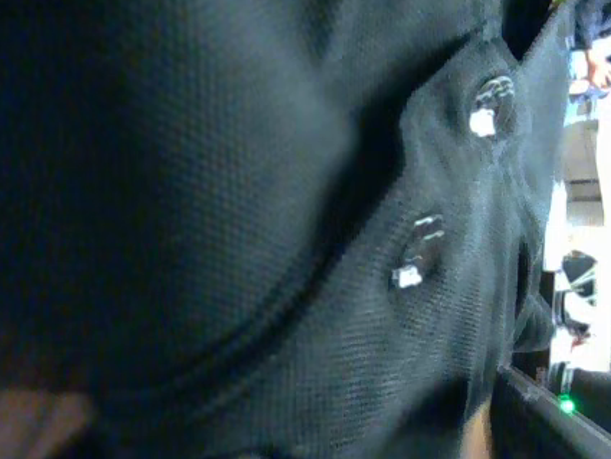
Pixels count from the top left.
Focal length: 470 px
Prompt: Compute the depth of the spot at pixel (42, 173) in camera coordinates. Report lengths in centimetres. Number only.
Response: 5.6

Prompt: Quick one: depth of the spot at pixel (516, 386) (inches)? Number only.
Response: 3.2

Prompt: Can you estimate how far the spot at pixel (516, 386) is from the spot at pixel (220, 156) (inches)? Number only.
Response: 2.5

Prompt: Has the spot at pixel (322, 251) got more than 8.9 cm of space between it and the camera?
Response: No.

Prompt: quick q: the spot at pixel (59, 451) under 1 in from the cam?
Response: No.

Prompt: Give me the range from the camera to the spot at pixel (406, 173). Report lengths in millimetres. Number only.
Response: 73

